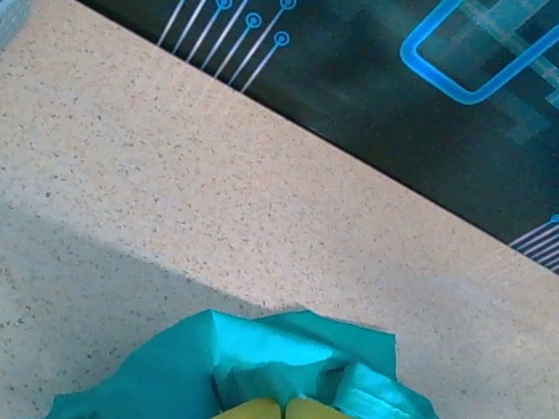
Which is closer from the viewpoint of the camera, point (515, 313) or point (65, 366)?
point (65, 366)

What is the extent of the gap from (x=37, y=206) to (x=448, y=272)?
1.677ft

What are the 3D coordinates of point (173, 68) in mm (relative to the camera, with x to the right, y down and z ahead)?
(-119, -157, 584)

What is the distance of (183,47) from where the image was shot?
595 mm

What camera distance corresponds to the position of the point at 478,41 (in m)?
0.571

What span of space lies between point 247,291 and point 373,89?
29.8 centimetres

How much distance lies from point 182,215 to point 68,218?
10.5cm

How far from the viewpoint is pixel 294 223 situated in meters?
0.565

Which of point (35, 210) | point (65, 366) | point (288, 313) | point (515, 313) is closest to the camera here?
point (65, 366)

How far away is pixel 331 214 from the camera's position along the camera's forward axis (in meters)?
0.610

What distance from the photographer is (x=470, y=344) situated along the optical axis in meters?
0.636

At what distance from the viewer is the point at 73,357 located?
360mm

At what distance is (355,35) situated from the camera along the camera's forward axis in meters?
0.575

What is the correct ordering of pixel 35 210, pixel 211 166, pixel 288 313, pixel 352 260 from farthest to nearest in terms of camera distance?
pixel 352 260, pixel 211 166, pixel 288 313, pixel 35 210

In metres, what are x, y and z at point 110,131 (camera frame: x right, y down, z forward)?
(-0.158, -0.072, 0.486)

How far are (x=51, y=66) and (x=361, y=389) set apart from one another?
0.402m

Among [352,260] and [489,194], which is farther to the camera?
[489,194]

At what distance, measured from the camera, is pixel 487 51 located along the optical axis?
0.579 meters

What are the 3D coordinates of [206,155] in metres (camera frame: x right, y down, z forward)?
(-0.076, -0.055, 0.542)

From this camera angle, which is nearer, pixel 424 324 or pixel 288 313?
pixel 288 313

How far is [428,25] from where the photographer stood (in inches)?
22.08

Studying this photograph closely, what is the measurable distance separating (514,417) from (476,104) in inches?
15.05

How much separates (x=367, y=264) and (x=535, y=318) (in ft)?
1.100
